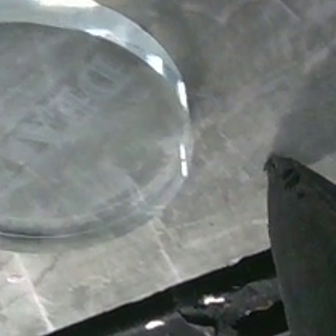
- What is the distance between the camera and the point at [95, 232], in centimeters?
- about 16.3 centimeters
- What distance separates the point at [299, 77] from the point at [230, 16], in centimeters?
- about 2.1 centimeters
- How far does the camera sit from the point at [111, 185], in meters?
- about 0.151 meters
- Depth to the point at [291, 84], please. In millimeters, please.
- about 139 millimeters
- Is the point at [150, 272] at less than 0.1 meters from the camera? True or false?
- false
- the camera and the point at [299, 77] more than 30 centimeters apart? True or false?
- false
